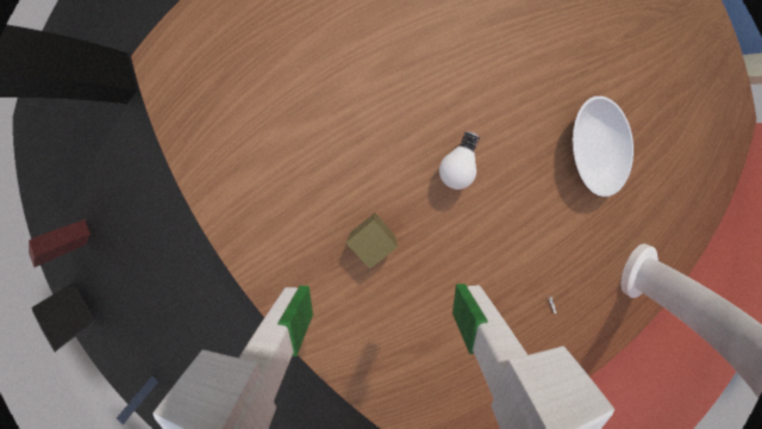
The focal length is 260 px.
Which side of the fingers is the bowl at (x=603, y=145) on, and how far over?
0.278 m to the right

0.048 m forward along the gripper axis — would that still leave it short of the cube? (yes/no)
yes

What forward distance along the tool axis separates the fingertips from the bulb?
approximately 0.106 m

